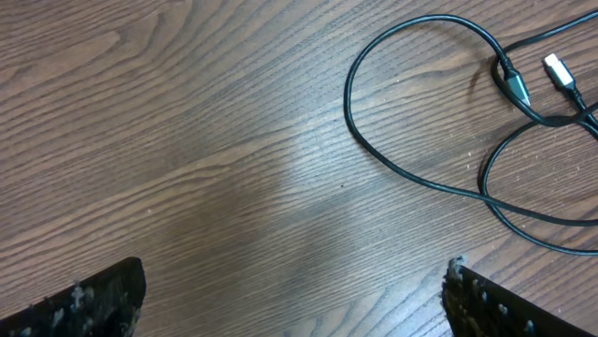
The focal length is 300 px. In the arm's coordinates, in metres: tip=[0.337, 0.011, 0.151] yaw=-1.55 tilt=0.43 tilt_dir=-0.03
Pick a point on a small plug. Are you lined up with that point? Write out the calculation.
Small plug: pixel (557, 70)
Where the gripper would land: (294, 205)
Gap right in the image ≈ 0.218 m
Gap up in the image ≈ 0.115 m
Image right, in the arm's axes = (cos(yaw), sin(yaw)) = (cos(-1.55), sin(-1.55)) = (0.021, -1.000)
Image up, in the arm's axes = (-sin(yaw), cos(yaw)) = (1.000, 0.021)
Move = gap right · image right + gap up · image up = 0.218 · (0.021, -1.000) + 0.115 · (1.000, 0.021) = (0.120, -0.216) m
New position = tip + move = (0.337, 0.011) + (0.120, -0.216) = (0.457, -0.205) m
Length of the move = √(0.120² + (-0.216)²) = 0.247 m
Lined up (within 0.02 m)? 0.247 ≥ 0.02, so no
